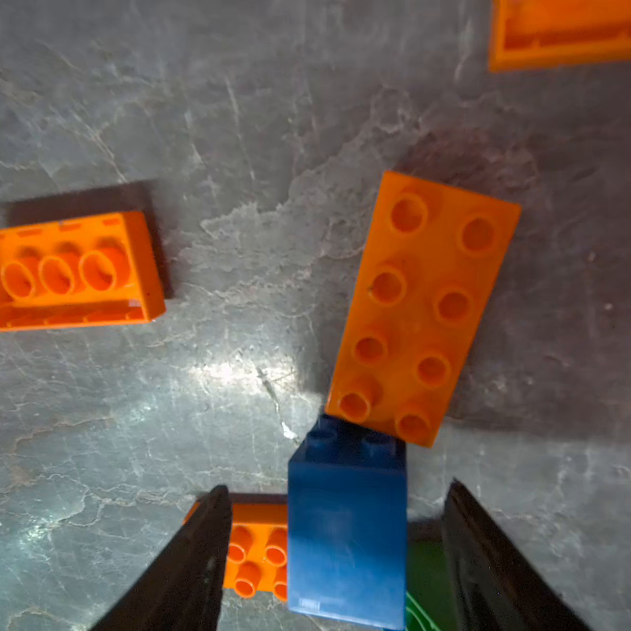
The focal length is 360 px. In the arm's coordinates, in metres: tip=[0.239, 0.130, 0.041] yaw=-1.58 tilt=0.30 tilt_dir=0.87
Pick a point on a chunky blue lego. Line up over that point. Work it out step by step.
Chunky blue lego: pixel (347, 463)
Where the gripper would land: (329, 508)
Gap right in the image ≈ 0.005 m
Gap up in the image ≈ 0.013 m
Image right, in the arm's axes = (cos(yaw), sin(yaw)) = (cos(-1.58), sin(-1.58)) = (-0.009, -1.000)
Image up, in the arm's axes = (-sin(yaw), cos(yaw)) = (1.000, -0.009)
Move = gap right * image right + gap up * image up = 0.005 * (-0.009, -1.000) + 0.013 * (1.000, -0.009) = (0.013, -0.005) m
Target = tip + move = (0.239, 0.130) + (0.013, -0.005) = (0.252, 0.125) m
Distance to move = sqrt(0.013^2 + (-0.005)^2) = 0.014 m
Lined up before the move (within 0.02 m)? 0.014 < 0.02, so yes
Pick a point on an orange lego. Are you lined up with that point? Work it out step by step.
Orange lego: pixel (439, 237)
Where the gripper would land: (329, 508)
Gap right in the image ≈ 0.023 m
Gap up in the image ≈ 0.066 m
Image right, in the arm's axes = (cos(yaw), sin(yaw)) = (cos(-1.58), sin(-1.58)) = (-0.009, -1.000)
Image up, in the arm's axes = (-sin(yaw), cos(yaw)) = (1.000, -0.009)
Move = gap right * image right + gap up * image up = 0.023 * (-0.009, -1.000) + 0.066 * (1.000, -0.009) = (0.066, -0.024) m
Target = tip + move = (0.239, 0.130) + (0.066, -0.024) = (0.305, 0.106) m
Distance to move = sqrt(0.066^2 + (-0.024)^2) = 0.070 m
Lined up (within 0.02 m)? 0.070 >= 0.02, so no
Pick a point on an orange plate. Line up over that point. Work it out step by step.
Orange plate: pixel (544, 33)
Where the gripper would land: (329, 508)
Gap right in the image ≈ 0.043 m
Gap up in the image ≈ 0.105 m
Image right, in the arm's axes = (cos(yaw), sin(yaw)) = (cos(-1.58), sin(-1.58)) = (-0.009, -1.000)
Image up, in the arm's axes = (-sin(yaw), cos(yaw)) = (1.000, -0.009)
Move = gap right * image right + gap up * image up = 0.043 * (-0.009, -1.000) + 0.105 * (1.000, -0.009) = (0.105, -0.044) m
Target = tip + move = (0.239, 0.130) + (0.105, -0.044) = (0.344, 0.086) m
Distance to move = sqrt(0.105^2 + (-0.044)^2) = 0.114 m
Lined up before the move (within 0.02 m)? 0.114 >= 0.02, so no
